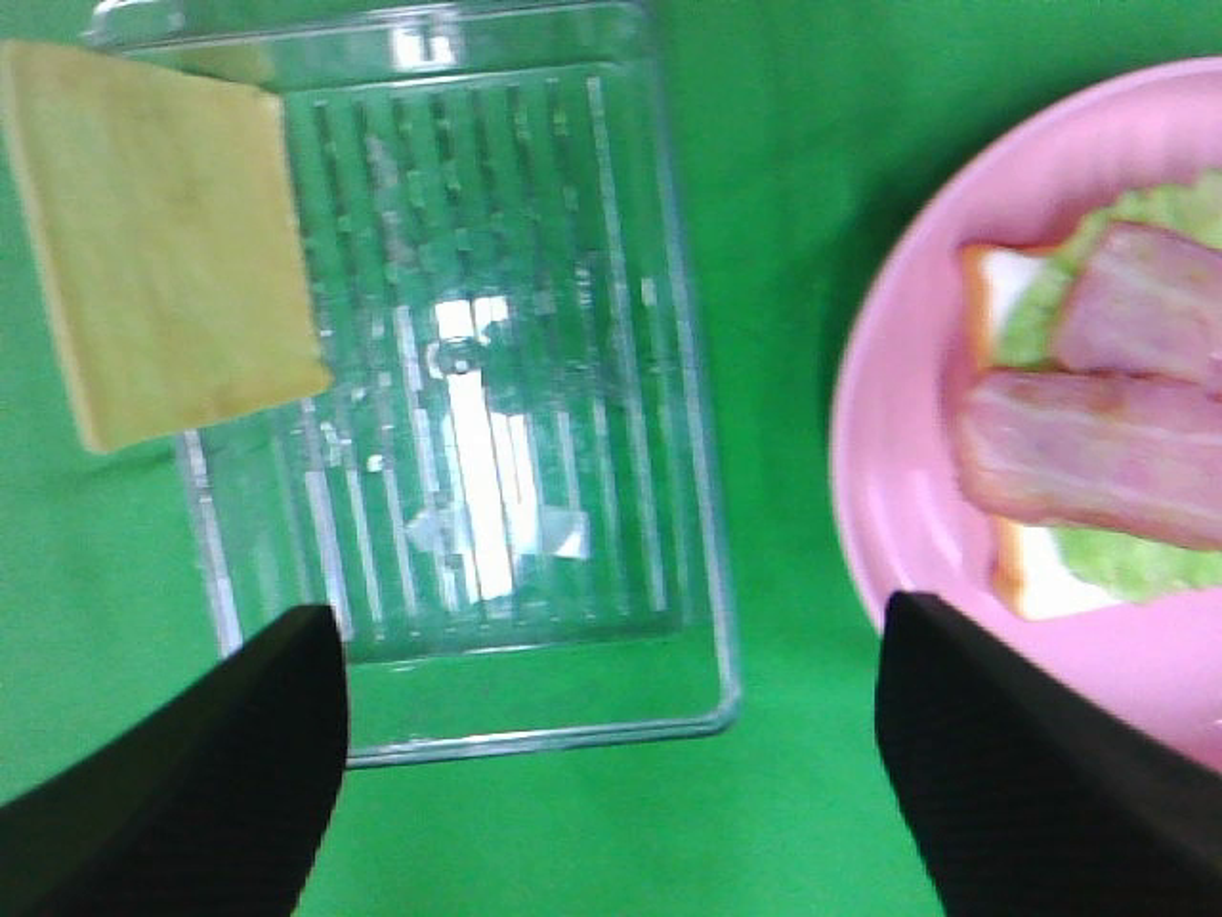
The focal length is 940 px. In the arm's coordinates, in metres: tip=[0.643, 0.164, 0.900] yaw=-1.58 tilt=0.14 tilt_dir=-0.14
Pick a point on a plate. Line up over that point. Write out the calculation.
Plate: pixel (1138, 128)
Where the gripper would land: (586, 399)
Error right in the image ≈ 0.148 m
Error up in the image ≈ 0.079 m
Image right, in the arm's axes = (cos(yaw), sin(yaw)) = (cos(-1.58), sin(-1.58)) = (-0.009, -1.000)
Image up, in the arm's axes = (-sin(yaw), cos(yaw)) = (1.000, -0.009)
Move = error right × image right + error up × image up = 0.148 × (-0.009, -1.000) + 0.079 × (1.000, -0.009) = (0.078, -0.149) m
New position = tip + move = (0.643, 0.164) + (0.078, -0.149) = (0.721, 0.015) m
Length of the move = √(0.078² + (-0.149)²) = 0.168 m
Lined up to begin with (within 0.02 m)? 0.168 ≥ 0.02, so no
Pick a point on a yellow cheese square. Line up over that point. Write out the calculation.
Yellow cheese square: pixel (149, 170)
Where the gripper would land: (586, 399)
Error right in the image ≈ -0.106 m
Error up in the image ≈ 0.063 m
Image right, in the arm's axes = (cos(yaw), sin(yaw)) = (cos(-1.58), sin(-1.58)) = (-0.009, -1.000)
Image up, in the arm's axes = (-sin(yaw), cos(yaw)) = (1.000, -0.009)
Move = error right × image right + error up × image up = -0.106 × (-0.009, -1.000) + 0.063 × (1.000, -0.009) = (0.064, 0.105) m
New position = tip + move = (0.643, 0.164) + (0.064, 0.105) = (0.707, 0.269) m
Length of the move = √(0.064² + 0.105²) = 0.123 m
Lined up to begin with (within 0.02 m)? 0.123 ≥ 0.02, so no
